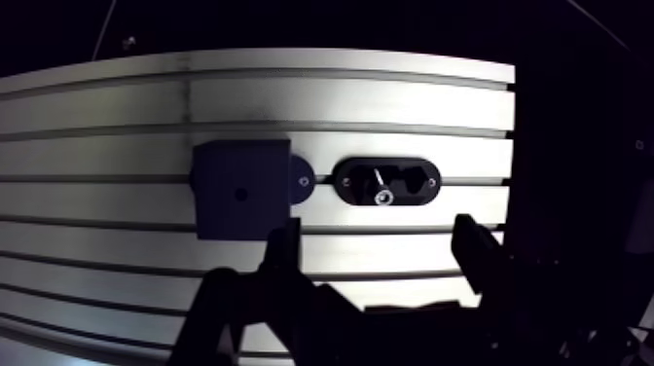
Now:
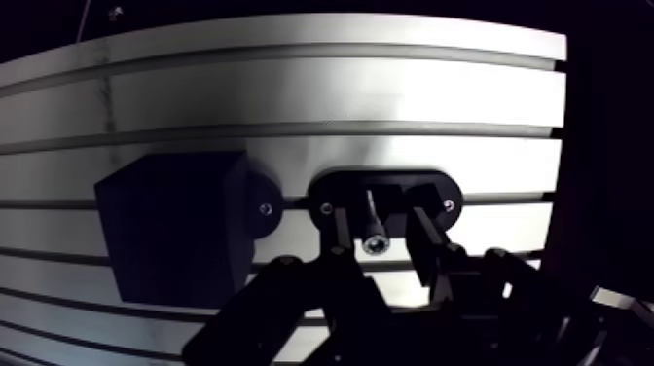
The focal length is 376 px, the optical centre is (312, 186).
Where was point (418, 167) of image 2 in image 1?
[410, 156]
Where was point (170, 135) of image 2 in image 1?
[234, 127]
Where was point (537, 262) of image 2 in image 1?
[501, 234]
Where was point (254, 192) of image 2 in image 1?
[296, 168]
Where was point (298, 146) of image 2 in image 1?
[327, 138]
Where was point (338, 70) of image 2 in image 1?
[356, 87]
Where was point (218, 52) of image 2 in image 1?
[273, 70]
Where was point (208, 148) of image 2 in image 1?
[263, 137]
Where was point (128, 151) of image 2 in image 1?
[199, 137]
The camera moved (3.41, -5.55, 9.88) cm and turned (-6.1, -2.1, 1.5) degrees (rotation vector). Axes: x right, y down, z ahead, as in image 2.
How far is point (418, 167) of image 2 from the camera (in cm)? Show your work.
In image 1: (410, 156)
Lens distortion: small
Corrected for the turn = (410, 156) rotated by (6.1, 2.1, -1.5) degrees = (425, 112)
Disparity in y = 112 - 167 = -55 px
Pixels from centre = 112 - 186 = -74 px
Depth = (focal length × move down - pixels from centre × move ahead) / disparity = (376 × (-5.55) - (-74) × 9.88) / (-55) = (-2086.8 - (-731.12)) / (-55) = -1355.68 / (-55) = 24.6 cm
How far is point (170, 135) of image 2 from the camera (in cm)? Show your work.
In image 1: (234, 127)
Lens distortion: too large to triangulate
Estimated depth ≈ 24.2 cm
